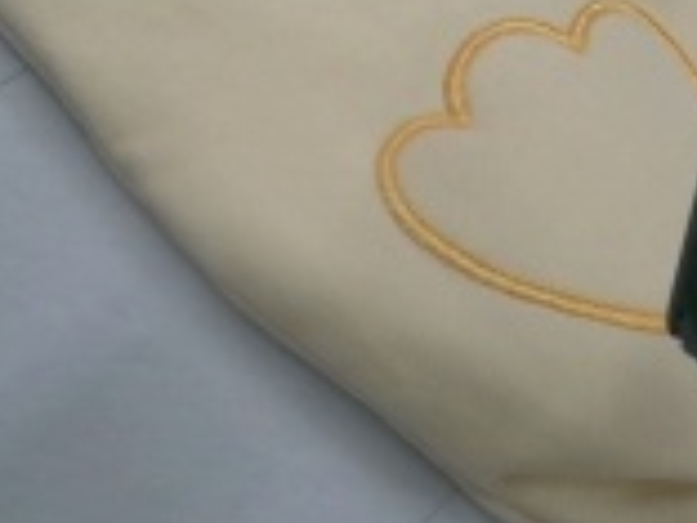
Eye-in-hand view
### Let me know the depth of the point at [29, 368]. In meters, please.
0.131 meters

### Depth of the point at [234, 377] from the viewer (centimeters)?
13.8 centimeters

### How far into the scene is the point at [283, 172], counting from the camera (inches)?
5.5 inches

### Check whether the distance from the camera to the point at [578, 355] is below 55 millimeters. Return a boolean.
false

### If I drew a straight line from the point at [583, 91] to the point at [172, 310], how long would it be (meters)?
0.072 meters

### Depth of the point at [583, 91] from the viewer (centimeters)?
15.6 centimeters

